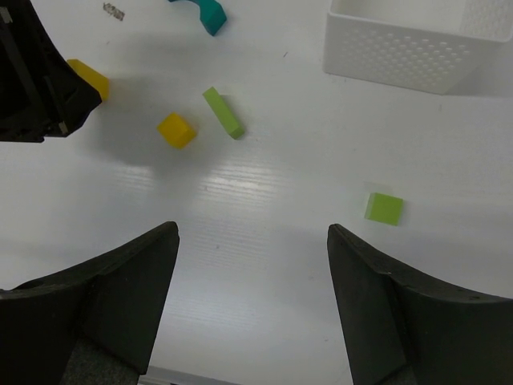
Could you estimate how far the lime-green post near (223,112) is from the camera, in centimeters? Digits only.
30.6

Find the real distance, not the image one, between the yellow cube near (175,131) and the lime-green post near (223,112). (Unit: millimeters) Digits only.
52

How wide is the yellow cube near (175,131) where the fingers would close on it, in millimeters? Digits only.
33

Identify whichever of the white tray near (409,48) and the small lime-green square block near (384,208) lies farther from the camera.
small lime-green square block

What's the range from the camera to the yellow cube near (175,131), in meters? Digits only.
0.313

